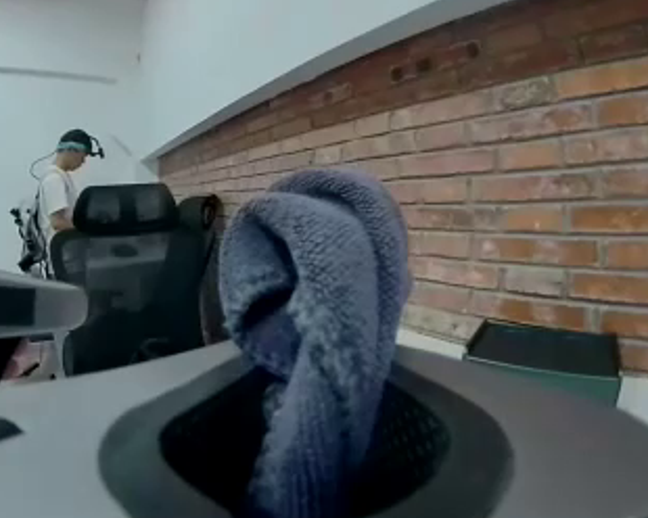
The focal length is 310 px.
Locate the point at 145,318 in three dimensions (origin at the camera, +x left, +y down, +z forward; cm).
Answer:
(59.3, 22.0, 99.7)

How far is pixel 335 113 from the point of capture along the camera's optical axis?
2.753ft

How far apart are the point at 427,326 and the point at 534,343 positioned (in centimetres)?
27.2

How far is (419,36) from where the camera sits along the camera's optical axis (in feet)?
1.953

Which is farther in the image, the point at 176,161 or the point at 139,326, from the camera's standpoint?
the point at 176,161

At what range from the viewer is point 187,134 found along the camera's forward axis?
4.879 feet

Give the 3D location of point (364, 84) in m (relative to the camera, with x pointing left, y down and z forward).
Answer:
(-0.112, -0.454, 0.740)

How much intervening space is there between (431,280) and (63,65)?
3077 mm

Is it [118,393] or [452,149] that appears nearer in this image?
[118,393]

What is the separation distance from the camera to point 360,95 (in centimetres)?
76.0

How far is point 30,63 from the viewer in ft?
5.351

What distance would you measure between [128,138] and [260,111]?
6.296 feet

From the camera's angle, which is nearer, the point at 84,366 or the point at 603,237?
the point at 603,237

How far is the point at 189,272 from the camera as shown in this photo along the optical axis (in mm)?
1091

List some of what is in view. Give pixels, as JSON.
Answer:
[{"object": "cloth", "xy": [310, 316]}]

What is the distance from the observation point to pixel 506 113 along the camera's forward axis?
0.512 m

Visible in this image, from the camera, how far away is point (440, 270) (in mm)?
695

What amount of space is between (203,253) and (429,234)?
0.811 meters
